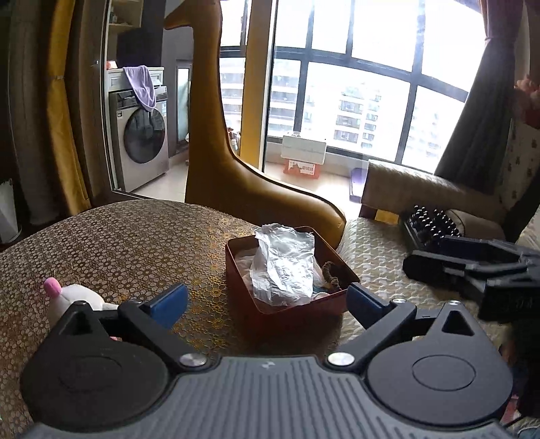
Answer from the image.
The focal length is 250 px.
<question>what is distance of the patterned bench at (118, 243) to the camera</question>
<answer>49.2 centimetres.</answer>
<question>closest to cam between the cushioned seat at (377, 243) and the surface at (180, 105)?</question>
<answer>The cushioned seat at (377, 243).</answer>
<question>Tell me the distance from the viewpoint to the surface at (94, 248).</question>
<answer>46.8 centimetres.</answer>
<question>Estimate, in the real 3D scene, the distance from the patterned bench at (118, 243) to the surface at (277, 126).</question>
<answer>227.5 centimetres.</answer>
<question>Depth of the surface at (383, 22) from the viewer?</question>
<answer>157.6 centimetres.</answer>
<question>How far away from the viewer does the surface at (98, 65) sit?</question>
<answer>101.4 centimetres.</answer>
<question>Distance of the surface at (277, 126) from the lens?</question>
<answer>246.2 centimetres.</answer>
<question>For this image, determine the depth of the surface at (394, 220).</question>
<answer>75.8 centimetres.</answer>
